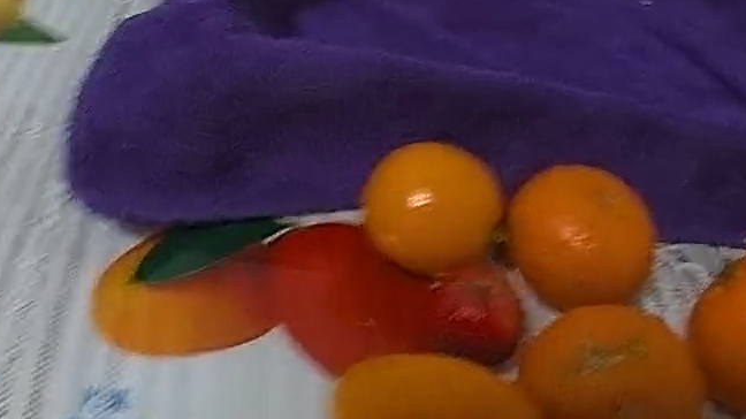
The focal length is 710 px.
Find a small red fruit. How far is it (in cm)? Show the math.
Position in the image: (477, 324)
Opposite edges: (433, 315), (522, 313)
Size in pixels = √((522 - 433)² + (315 - 313)²) = 89 px
Physical size ≈ 2.0 cm
Depth = focal length × physical size / size in pixels = 710 × 2.0 / 89 = 16.0 cm
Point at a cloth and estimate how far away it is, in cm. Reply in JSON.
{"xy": [356, 13], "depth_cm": 24.9}
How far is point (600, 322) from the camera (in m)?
0.141
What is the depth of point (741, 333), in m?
0.152
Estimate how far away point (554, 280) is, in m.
0.169
